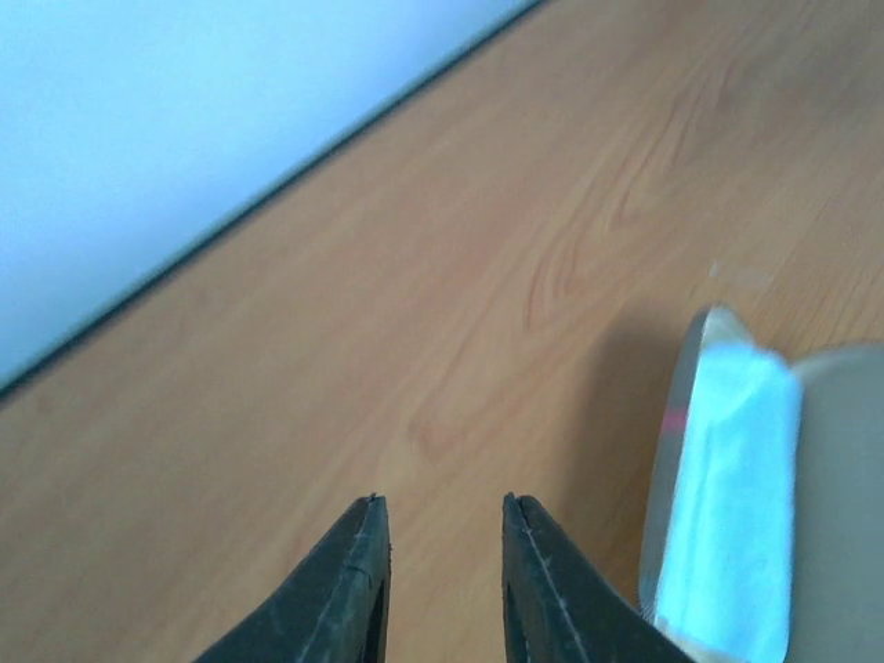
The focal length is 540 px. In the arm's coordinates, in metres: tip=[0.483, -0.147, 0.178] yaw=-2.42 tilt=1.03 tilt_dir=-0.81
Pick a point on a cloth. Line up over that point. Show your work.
Cloth: at (732, 511)
Where the gripper would land: (473, 630)
Gap right in the image ≈ 0.113 m
Gap up in the image ≈ 0.043 m
Image right, in the arm's axes = (cos(yaw), sin(yaw)) = (cos(-2.42), sin(-2.42)) = (-0.751, -0.661)
Image up, in the arm's axes = (-sin(yaw), cos(yaw)) = (0.661, -0.751)
Move = gap right × image right + gap up × image up = 0.113 × (-0.751, -0.661) + 0.043 × (0.661, -0.751) = (-0.056, -0.107) m
New position = tip + move = (0.483, -0.147) + (-0.056, -0.107) = (0.427, -0.254) m
Distance to move = √((-0.056)² + (-0.107)²) = 0.121 m
Lined up already (within 0.02 m)? 0.121 ≥ 0.02, so no
